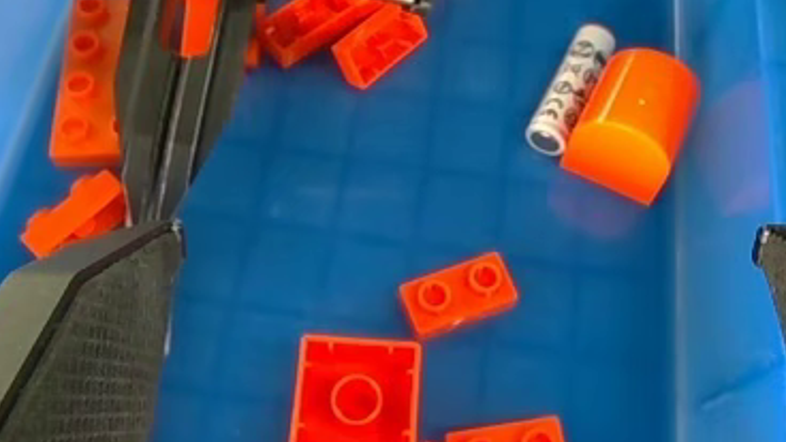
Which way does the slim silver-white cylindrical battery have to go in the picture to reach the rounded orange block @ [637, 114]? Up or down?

down

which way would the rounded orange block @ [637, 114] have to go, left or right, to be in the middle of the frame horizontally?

left

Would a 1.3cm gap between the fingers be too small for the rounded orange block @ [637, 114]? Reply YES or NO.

YES

